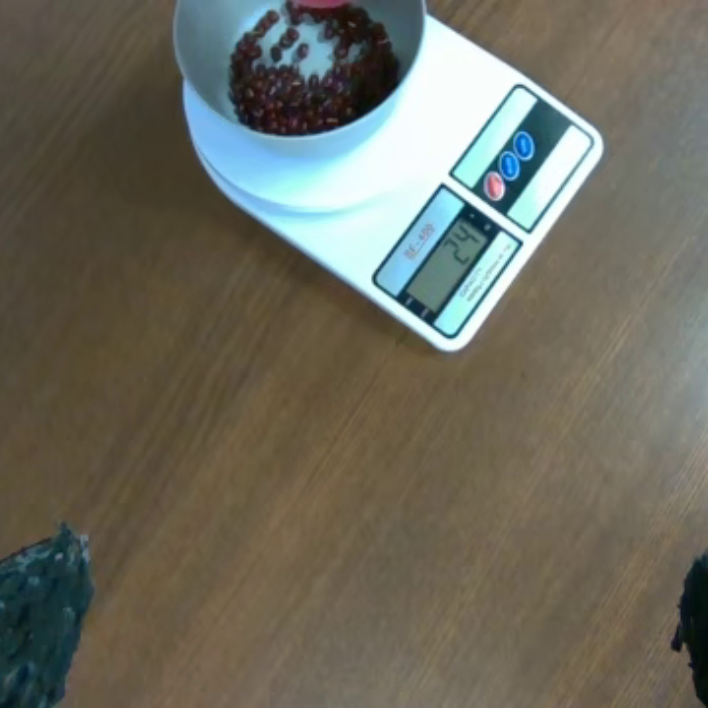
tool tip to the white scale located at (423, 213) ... 277 mm.
